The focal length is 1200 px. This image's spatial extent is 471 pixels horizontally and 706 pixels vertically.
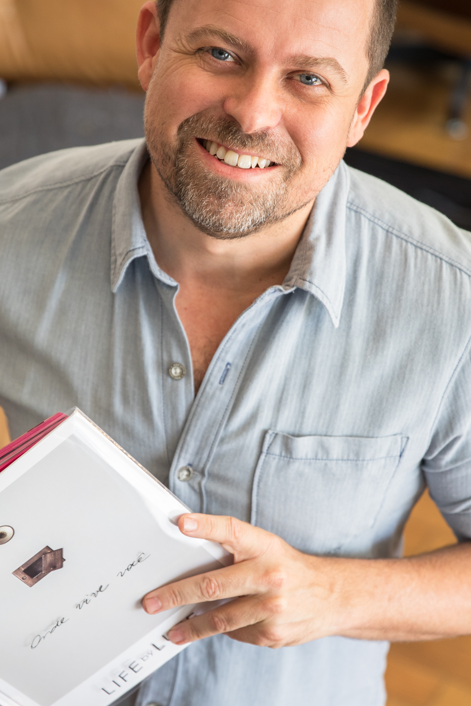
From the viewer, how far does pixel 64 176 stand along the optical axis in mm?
1160

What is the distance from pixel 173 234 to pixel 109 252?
0.07 m

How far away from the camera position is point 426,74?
3812 millimetres

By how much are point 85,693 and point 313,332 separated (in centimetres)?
37

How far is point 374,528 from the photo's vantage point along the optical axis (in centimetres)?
112

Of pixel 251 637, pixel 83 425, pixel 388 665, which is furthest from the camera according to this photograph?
pixel 388 665

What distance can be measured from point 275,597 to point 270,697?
0.22m

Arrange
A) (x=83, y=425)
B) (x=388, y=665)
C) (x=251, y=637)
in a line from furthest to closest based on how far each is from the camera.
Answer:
(x=388, y=665) > (x=251, y=637) > (x=83, y=425)

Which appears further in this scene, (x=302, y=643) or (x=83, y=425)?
(x=302, y=643)

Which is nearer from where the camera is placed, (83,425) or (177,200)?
(83,425)

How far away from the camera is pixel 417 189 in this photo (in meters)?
3.40

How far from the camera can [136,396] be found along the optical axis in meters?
1.07

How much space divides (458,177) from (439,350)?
2.41 m

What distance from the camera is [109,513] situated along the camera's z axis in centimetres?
89

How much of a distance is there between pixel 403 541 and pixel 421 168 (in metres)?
2.28

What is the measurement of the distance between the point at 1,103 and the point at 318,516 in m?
1.77

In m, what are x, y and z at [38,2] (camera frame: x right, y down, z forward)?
(-0.44, -0.78, 2.66)

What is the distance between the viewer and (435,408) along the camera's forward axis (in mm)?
1041

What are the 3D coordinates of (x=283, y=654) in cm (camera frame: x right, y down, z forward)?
(5, 28, 113)

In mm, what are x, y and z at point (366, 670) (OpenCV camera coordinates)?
(133, 324, 1217)

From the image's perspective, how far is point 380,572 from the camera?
3.53ft

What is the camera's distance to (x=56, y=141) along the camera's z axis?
8.31 ft
